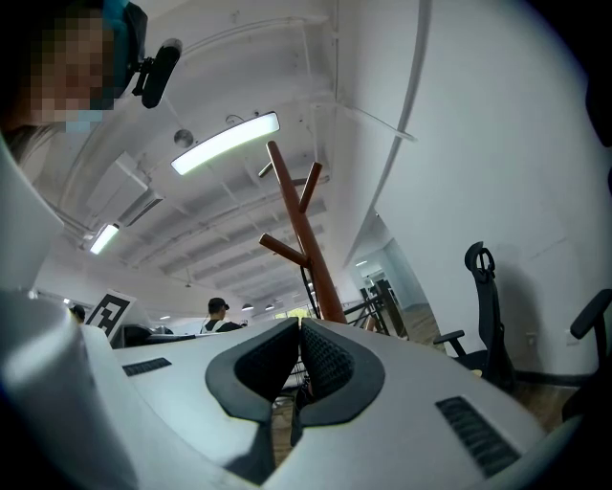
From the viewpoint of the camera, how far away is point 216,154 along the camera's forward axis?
1237 mm

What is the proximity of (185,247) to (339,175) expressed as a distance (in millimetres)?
4146

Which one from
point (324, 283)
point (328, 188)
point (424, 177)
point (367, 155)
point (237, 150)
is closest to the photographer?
point (324, 283)

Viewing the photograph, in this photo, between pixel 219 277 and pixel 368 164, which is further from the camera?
pixel 219 277

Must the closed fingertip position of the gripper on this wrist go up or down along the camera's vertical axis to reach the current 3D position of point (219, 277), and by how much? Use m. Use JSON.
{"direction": "down", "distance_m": 1.109}

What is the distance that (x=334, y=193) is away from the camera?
2882 millimetres

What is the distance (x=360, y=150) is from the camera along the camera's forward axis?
1486 mm

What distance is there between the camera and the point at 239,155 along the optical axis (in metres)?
1.875

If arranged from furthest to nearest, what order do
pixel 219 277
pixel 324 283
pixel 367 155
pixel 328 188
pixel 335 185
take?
pixel 219 277
pixel 328 188
pixel 335 185
pixel 367 155
pixel 324 283

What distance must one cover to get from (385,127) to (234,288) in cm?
639.9

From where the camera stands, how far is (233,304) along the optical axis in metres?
5.574

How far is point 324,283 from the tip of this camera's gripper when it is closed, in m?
0.122

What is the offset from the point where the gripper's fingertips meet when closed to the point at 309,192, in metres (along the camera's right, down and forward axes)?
(0.015, -0.151, 0.153)

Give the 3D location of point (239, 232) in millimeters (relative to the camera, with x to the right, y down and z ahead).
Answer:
(-1727, -359, 3627)

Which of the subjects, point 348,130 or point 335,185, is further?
point 335,185

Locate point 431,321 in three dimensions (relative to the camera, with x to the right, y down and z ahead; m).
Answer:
(2.643, 1.572, 2.226)

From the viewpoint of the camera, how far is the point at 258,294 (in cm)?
563.8

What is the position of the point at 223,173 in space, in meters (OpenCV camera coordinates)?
(-1.329, -1.175, 2.035)

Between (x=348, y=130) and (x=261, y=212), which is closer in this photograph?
(x=348, y=130)

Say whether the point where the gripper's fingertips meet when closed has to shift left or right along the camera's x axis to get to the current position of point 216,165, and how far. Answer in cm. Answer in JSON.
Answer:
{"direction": "left", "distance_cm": 134.4}

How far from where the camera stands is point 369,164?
4.773ft

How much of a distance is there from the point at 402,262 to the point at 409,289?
0.954m

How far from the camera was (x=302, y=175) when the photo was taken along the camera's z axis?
2571mm

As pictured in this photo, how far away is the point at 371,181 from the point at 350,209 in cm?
89.2

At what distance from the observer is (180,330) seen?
3702 mm

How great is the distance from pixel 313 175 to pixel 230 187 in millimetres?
2646

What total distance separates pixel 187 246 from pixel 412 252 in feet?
15.496
